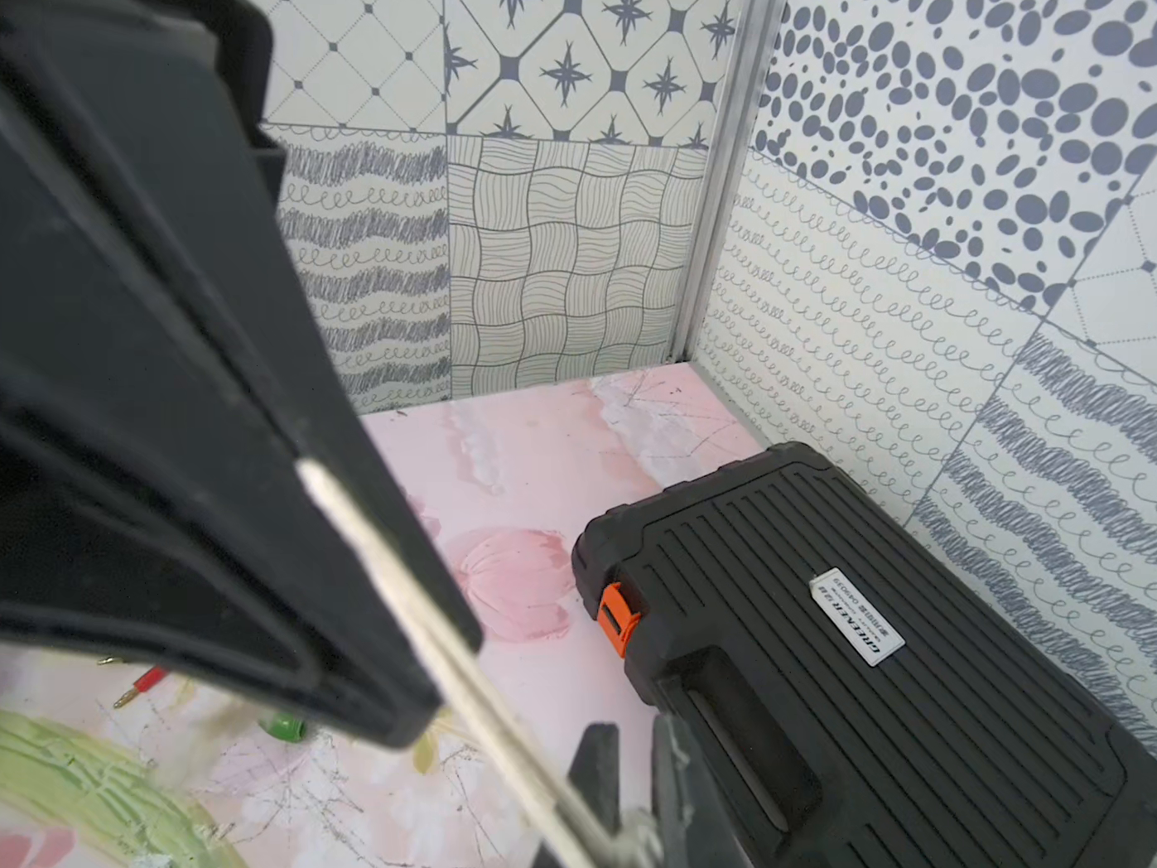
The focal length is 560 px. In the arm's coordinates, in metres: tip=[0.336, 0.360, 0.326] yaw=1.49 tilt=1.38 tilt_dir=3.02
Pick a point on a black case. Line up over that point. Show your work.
Black case: at (977, 808)
Where the gripper would land: below the picture
Gap right in the picture ≈ 0.258 m
Gap up in the picture ≈ 0.094 m
Picture right, in the arm's axes = (cos(yaw), sin(yaw)) = (cos(1.49), sin(1.49)) = (0.081, 0.997)
Picture up, in the arm's axes = (-sin(yaw), cos(yaw)) = (-0.997, 0.081)
Move = gap right × picture right + gap up × picture up = 0.258 × (0.081, 0.997) + 0.094 × (-0.997, 0.081) = (-0.073, 0.265) m
New position = tip + move = (0.336, 0.360) + (-0.073, 0.265) = (0.263, 0.625) m
Distance to move = √((-0.073)² + 0.265²) = 0.275 m
Already lined up (within 0.02 m)? 0.275 ≥ 0.02, so no
